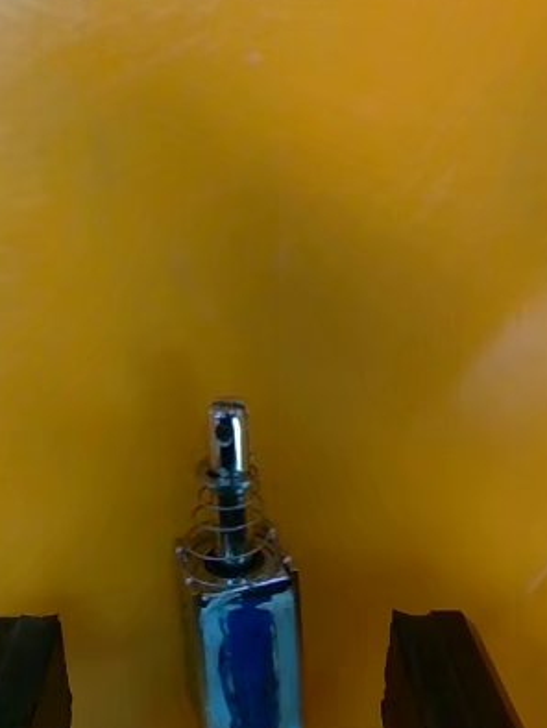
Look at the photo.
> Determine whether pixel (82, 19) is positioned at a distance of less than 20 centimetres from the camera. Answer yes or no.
yes
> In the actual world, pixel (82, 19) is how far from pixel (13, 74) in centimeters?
1.1 centimetres
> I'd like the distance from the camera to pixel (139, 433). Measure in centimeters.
10.6 centimetres
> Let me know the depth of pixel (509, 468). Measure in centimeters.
12.4 centimetres
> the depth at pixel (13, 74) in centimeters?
8.6 centimetres
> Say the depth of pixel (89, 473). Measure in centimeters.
10.6 centimetres
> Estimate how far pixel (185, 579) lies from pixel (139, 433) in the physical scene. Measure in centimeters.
2.2 centimetres
